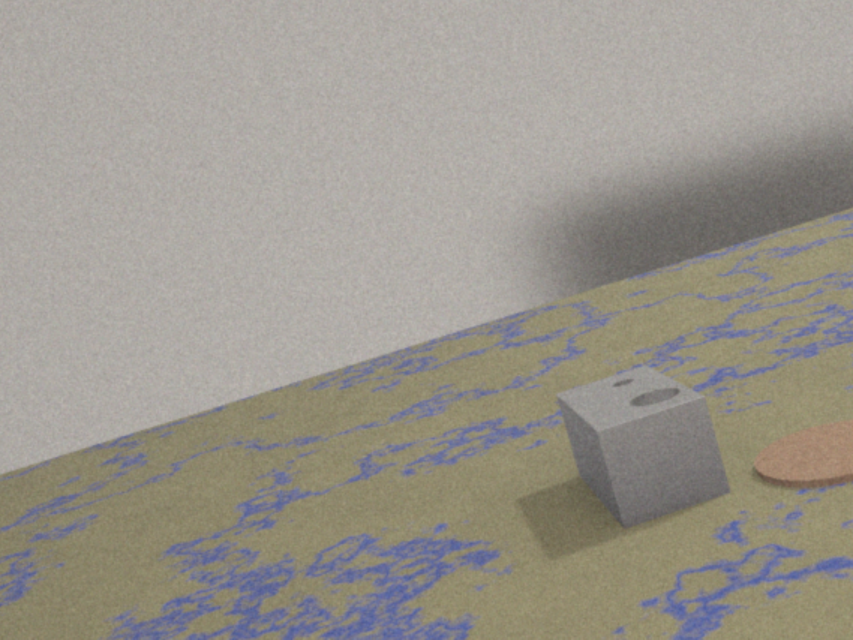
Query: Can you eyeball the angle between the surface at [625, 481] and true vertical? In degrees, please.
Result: 0
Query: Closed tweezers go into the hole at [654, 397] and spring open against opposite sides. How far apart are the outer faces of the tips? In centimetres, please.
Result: 2.9
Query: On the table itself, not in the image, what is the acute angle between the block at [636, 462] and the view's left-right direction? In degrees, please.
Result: 86
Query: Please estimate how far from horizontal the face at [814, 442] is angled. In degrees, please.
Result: 0
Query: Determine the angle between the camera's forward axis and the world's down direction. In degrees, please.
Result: 83
